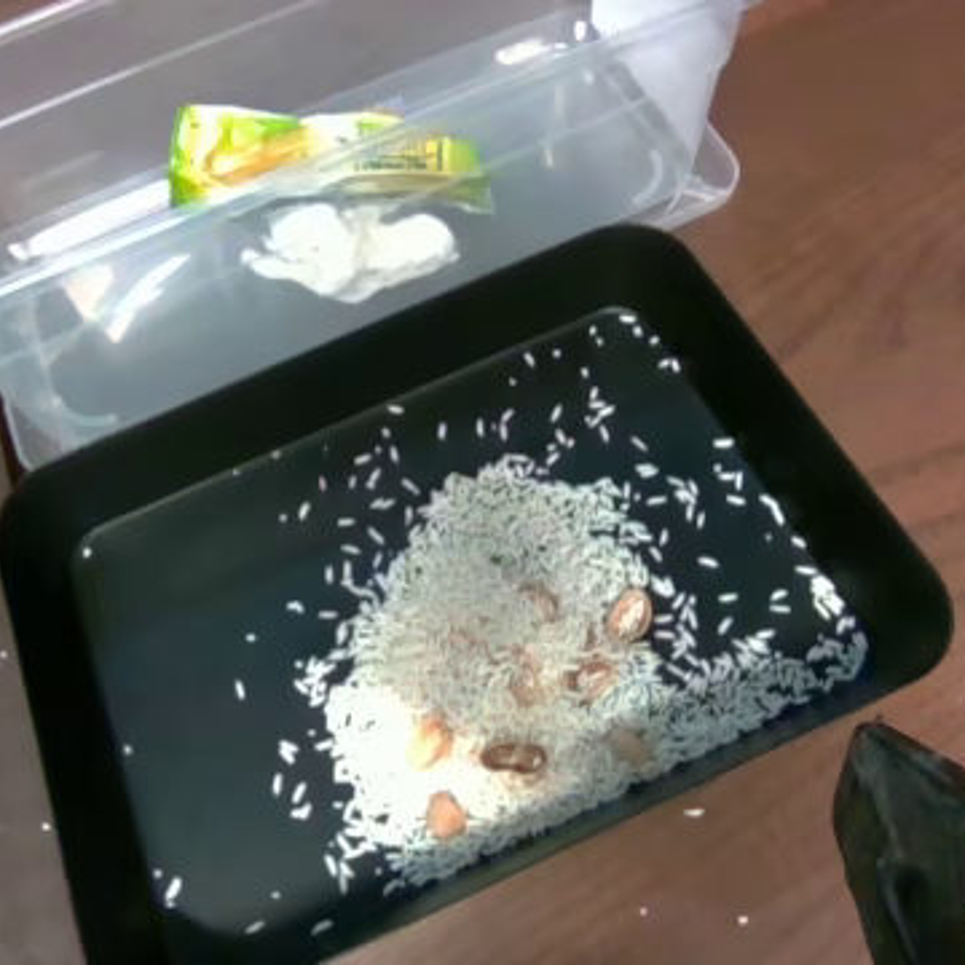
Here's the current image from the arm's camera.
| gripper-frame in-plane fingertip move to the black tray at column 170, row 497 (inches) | left by 4, down by 3 |
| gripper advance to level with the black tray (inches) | 9 |
